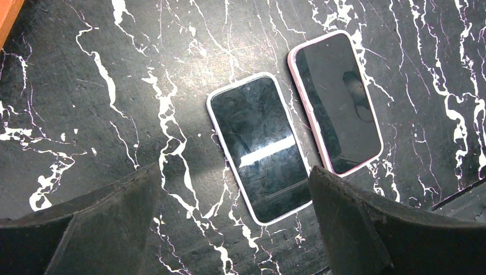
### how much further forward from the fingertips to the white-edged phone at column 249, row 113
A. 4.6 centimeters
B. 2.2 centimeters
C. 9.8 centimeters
C

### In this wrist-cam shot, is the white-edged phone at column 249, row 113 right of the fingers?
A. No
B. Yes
B

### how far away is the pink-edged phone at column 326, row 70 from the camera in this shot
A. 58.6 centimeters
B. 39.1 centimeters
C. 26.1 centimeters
C

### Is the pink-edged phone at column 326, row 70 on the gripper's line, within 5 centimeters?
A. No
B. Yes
A

